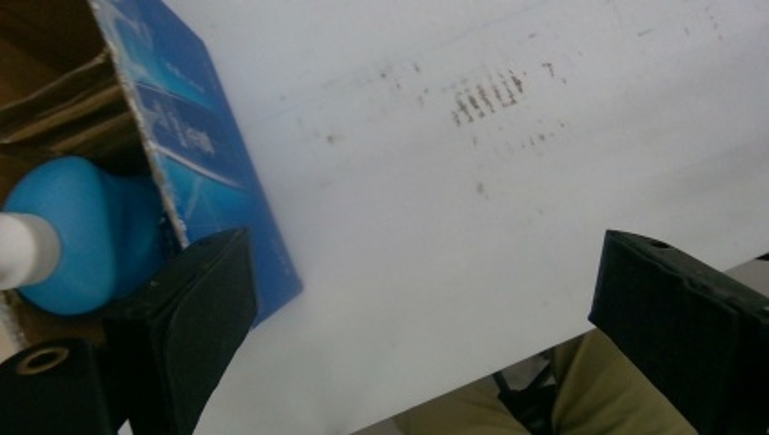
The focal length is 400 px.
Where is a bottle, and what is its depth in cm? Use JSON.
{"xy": [80, 252], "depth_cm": 18.7}
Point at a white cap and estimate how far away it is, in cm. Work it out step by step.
Pixel: (29, 245)
Opposite edges: (30, 214), (30, 283)
Apparent span = 283 − 214 = 69 px
Actual span ≈ 3.1 cm
Distance = focal length × actual span ÷ apparent span = 400 × 3.1 ÷ 69 = 18.0 cm
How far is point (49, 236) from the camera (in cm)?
17.7
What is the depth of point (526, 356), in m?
0.368
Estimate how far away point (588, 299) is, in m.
0.367
